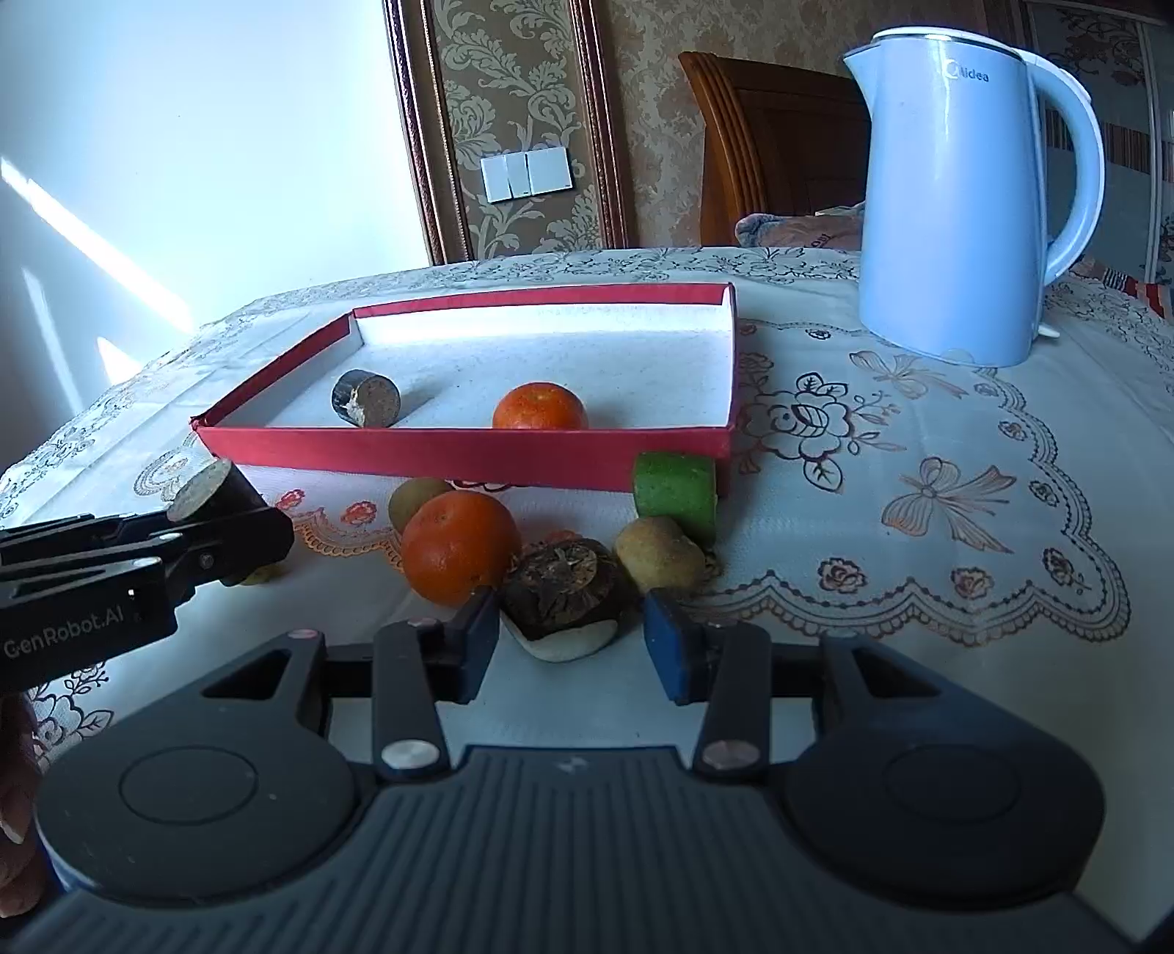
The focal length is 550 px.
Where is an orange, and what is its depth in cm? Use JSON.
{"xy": [462, 541], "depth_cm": 17.7}
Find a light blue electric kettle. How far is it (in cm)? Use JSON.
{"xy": [960, 263], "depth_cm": 27.3}
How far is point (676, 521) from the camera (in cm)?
18.8
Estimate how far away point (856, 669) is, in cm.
7.1
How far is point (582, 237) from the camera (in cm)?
106.1
